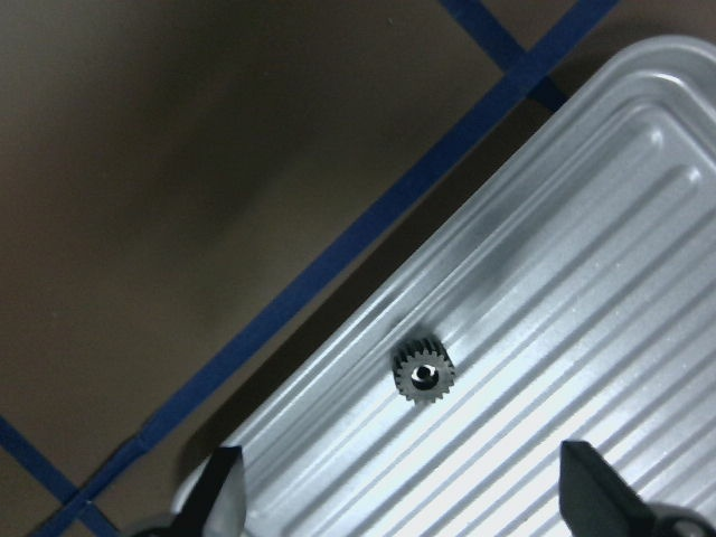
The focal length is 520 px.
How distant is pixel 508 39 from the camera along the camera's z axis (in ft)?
0.58

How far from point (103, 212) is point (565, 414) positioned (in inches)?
7.39

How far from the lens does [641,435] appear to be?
193 millimetres

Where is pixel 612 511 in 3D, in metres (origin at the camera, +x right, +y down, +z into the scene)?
(0.056, 0.054, 0.114)

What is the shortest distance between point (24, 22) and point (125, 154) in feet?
0.19

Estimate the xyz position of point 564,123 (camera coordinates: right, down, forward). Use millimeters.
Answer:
(67, -48, 171)

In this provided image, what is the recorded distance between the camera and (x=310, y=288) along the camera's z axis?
194 mm

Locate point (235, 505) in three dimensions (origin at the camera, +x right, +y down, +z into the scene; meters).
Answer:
(-0.033, 0.062, 0.136)

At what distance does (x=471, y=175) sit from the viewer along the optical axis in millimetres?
185

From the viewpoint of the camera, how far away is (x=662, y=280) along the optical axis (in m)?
0.18

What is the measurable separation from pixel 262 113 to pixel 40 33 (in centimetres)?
8.5

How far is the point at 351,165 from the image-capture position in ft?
0.61

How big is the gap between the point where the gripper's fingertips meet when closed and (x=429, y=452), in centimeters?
4.3

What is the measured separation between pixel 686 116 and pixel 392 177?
0.10 m

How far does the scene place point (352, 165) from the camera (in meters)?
0.19

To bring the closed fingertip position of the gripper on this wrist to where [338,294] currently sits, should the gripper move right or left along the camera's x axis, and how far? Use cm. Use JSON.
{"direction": "left", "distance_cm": 2.0}

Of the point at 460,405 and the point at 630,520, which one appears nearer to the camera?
the point at 630,520

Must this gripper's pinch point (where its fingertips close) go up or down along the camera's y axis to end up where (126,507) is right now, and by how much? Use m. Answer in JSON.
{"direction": "down", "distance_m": 0.039}

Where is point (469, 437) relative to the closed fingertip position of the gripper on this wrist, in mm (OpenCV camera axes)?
(29, 7, 37)

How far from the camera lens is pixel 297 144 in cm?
18.6

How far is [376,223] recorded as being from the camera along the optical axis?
189 millimetres

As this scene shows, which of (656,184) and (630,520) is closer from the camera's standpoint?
(630,520)

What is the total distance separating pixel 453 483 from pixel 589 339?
2.94 inches

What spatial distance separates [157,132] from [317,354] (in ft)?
0.33
